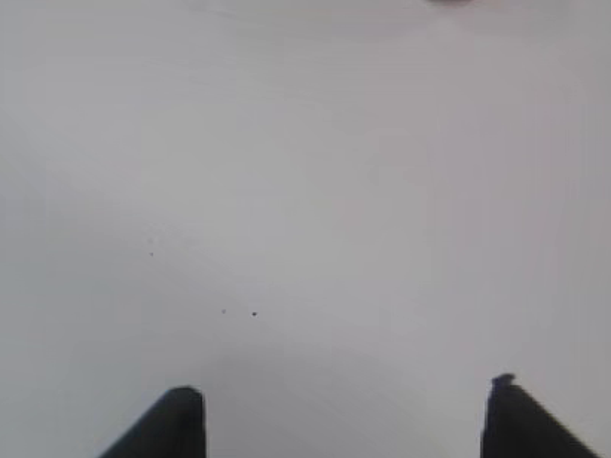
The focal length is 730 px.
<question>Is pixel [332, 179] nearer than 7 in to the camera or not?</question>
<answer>No</answer>
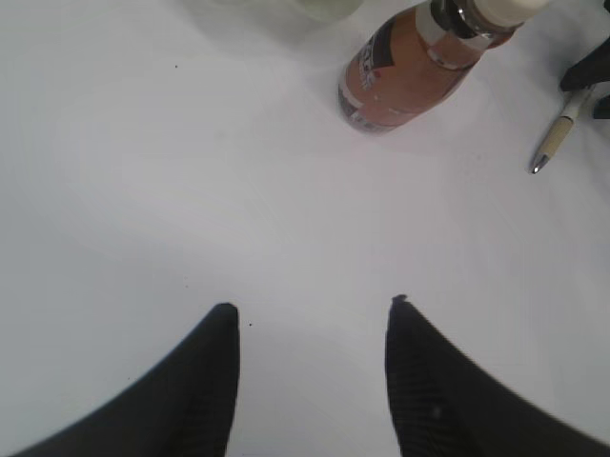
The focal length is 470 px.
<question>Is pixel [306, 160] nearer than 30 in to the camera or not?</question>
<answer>Yes</answer>
